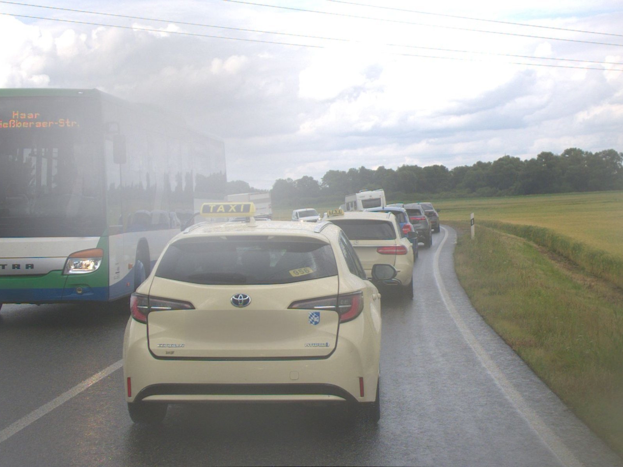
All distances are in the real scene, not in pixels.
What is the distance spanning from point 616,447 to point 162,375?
2.98 metres

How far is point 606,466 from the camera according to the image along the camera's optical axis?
8.07 meters

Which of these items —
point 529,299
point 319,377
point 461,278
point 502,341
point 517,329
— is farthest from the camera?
point 461,278

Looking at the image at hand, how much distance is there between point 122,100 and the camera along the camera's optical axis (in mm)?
17820

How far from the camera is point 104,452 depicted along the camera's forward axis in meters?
8.49

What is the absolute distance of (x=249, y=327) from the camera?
27.1ft

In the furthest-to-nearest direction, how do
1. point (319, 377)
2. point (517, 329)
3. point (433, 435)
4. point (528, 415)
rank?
point (517, 329) → point (528, 415) → point (433, 435) → point (319, 377)

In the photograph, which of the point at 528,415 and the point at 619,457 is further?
the point at 528,415

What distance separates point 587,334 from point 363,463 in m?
7.34

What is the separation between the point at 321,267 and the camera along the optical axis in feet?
29.7

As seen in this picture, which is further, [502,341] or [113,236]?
[113,236]

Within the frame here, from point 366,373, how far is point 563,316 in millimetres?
10001

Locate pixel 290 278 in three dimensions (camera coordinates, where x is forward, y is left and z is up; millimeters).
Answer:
(10249, 165, -342)

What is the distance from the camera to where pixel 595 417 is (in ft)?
31.9

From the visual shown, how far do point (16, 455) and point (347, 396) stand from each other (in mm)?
2120

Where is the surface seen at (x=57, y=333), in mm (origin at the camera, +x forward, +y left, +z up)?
(17557, 3336, -1307)

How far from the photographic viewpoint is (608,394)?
1105 centimetres

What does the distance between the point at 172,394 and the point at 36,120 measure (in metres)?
10.4

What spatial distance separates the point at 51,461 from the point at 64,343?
7344 mm

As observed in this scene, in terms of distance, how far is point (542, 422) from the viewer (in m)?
9.58

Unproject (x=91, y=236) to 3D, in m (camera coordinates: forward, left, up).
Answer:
(17.75, 2.93, -0.04)

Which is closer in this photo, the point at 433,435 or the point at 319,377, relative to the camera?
the point at 319,377

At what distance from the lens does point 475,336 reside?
52.2 feet
